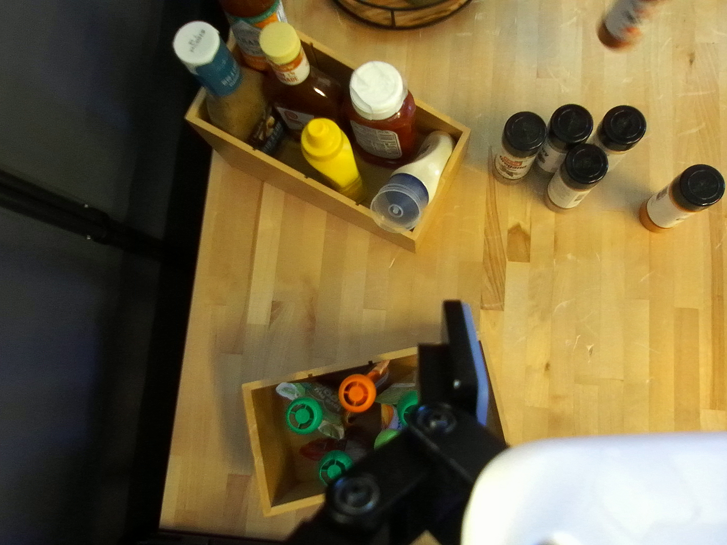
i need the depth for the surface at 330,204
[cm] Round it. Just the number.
62
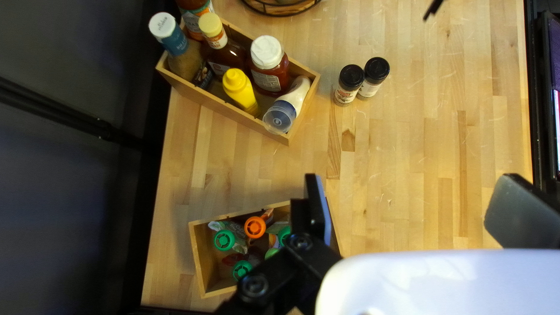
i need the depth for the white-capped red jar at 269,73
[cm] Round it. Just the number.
54
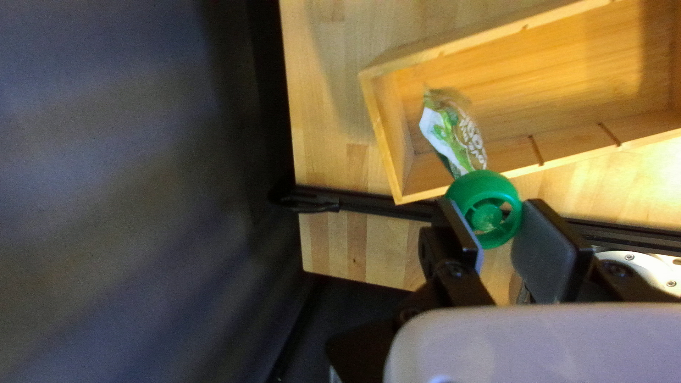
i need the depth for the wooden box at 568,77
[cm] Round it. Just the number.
35
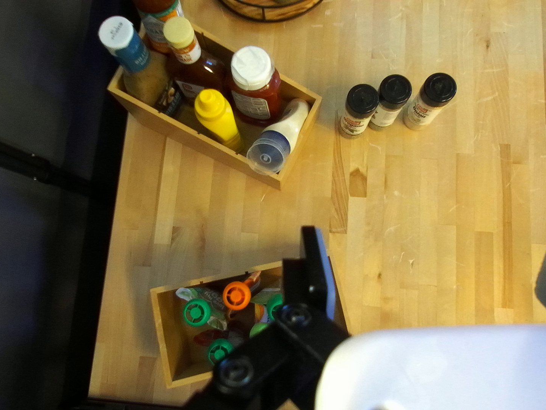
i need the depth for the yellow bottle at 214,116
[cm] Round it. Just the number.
53
